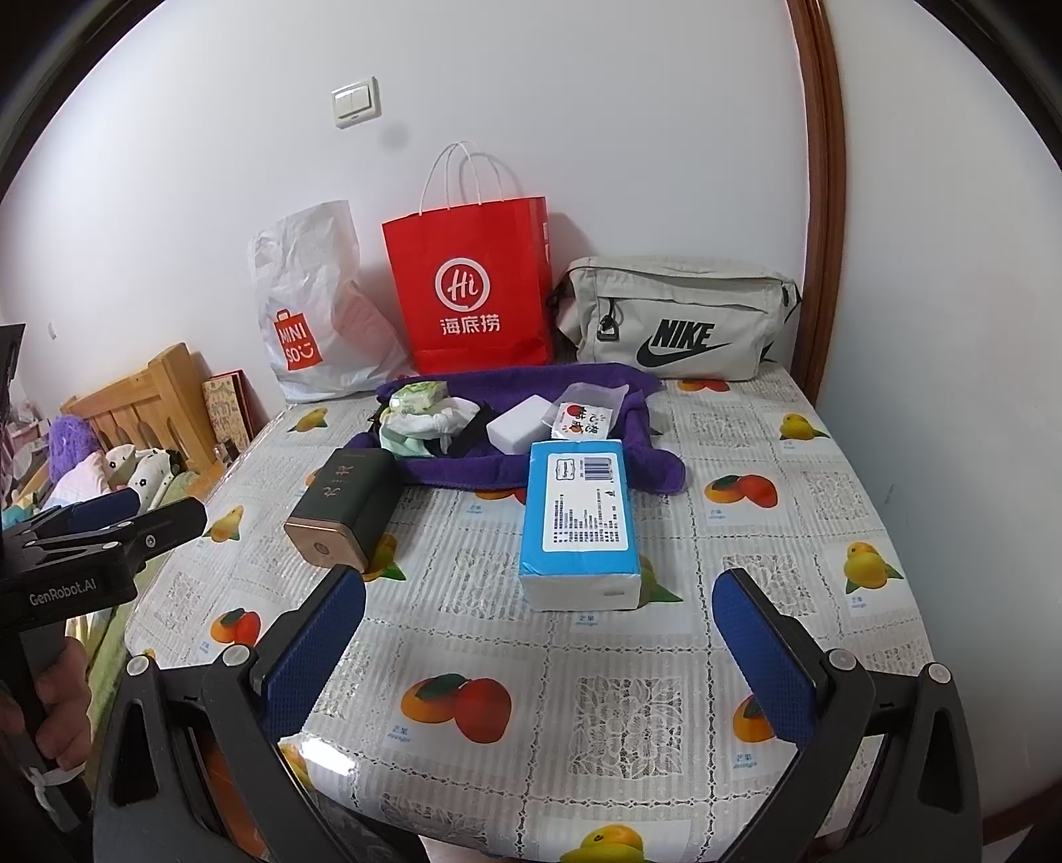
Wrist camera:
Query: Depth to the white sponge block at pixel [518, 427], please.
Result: approx. 46.8 cm
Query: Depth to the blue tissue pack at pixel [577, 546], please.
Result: approx. 29.9 cm
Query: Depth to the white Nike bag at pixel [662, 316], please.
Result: approx. 54.5 cm
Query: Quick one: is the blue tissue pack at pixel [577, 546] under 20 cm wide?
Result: yes
